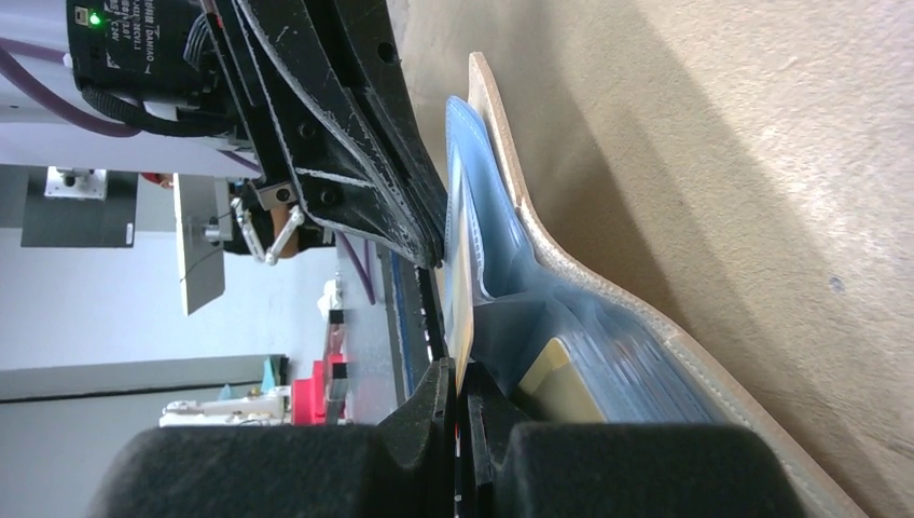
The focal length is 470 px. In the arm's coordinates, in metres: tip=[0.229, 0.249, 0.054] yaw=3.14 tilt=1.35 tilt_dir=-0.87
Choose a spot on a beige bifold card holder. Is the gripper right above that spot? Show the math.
Beige bifold card holder: pixel (592, 360)
Spot straight below the gripper: (582, 372)
Error right in the picture ≈ 0.035 m
Error up in the picture ≈ 0.007 m
Picture right, in the arm's axes = (cos(yaw), sin(yaw)) = (cos(3.14), sin(3.14)) = (-1.000, 0.002)
Picture up, in the arm's axes = (-sin(yaw), cos(yaw)) = (-0.002, -1.000)
Move = error right * picture right + error up * picture up = 0.035 * (-1.000, 0.002) + 0.007 * (-0.002, -1.000) = (-0.035, -0.007) m
Target = tip + move = (0.229, 0.249) + (-0.035, -0.007) = (0.194, 0.242) m
Distance to move = sqrt((-0.035)^2 + (-0.007)^2) = 0.036 m
Lined up (within 0.02 m)? 0.036 >= 0.02, so no
